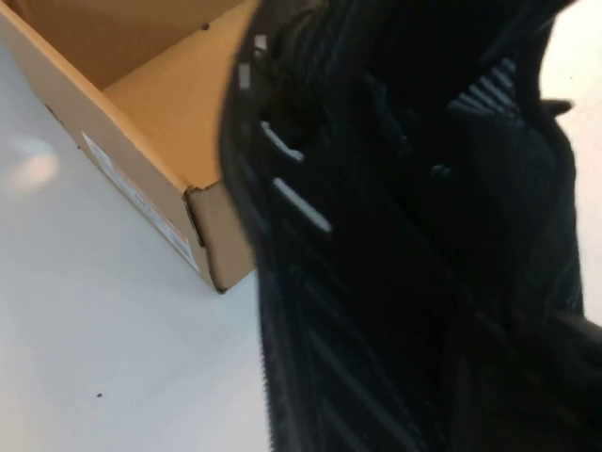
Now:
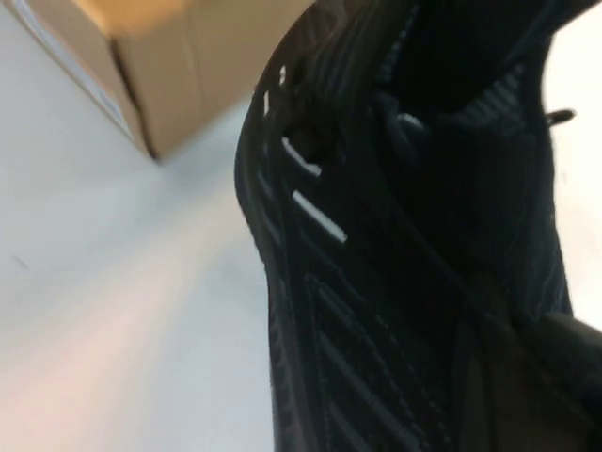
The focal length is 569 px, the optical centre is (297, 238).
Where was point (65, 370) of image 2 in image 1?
out of view
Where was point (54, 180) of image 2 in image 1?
[127, 313]
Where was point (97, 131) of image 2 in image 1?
[166, 265]
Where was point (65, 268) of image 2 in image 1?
[136, 398]
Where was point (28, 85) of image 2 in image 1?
[107, 227]
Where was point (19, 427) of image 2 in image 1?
out of view
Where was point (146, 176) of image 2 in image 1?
[210, 305]
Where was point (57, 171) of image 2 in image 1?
[131, 305]
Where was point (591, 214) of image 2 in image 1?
out of view
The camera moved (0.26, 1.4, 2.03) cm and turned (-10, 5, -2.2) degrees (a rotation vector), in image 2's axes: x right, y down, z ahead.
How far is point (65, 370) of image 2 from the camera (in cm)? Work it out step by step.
Same point in image 1: out of view, so can't triangulate
Estimated depth ≈ 31.0 cm
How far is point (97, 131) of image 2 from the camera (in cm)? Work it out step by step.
Same point in image 1: (166, 265)
Lens distortion: small
With the camera's turn undone = (166, 265) rotated by (10, -5, 2.2) degrees = (112, 158)
Disparity in y = 158 − 131 = 27 px
Pixels from centre = 158 − 238 = -80 px
Depth = (focal length × move down − pixels from centre × move ahead) / disparity = (569 × 1.4 − (-80) × 2.03) / 27 = (796.6 − (-162.4)) / 27 = 959 / 27 = 35.5 cm
